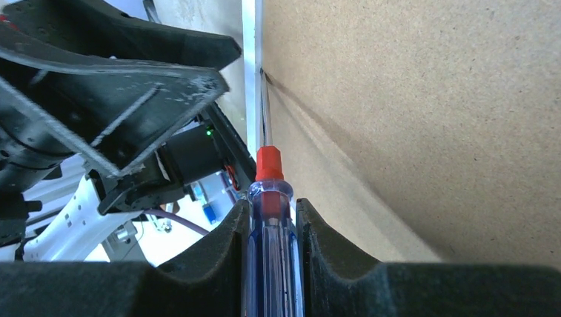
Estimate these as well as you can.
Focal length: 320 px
**Verify: the spot at pixel (108, 219) has smaller depth from the camera than the spot at pixel (527, 73). Reply YES or NO.**
NO

**How far is the spot at pixel (288, 267) from the spot at pixel (108, 183)?**
29.2cm

**Tell me how far into the scene the spot at pixel (104, 227) sits, measured from the camera.**
37.3cm

**The spot at pixel (108, 183) farther than the spot at pixel (288, 267) by?**
22.4cm

**Which is the more distant of the spot at pixel (138, 50) and the spot at pixel (200, 256)?**
the spot at pixel (138, 50)

**The spot at pixel (138, 50) and the spot at pixel (108, 219): distance?**
22.3cm

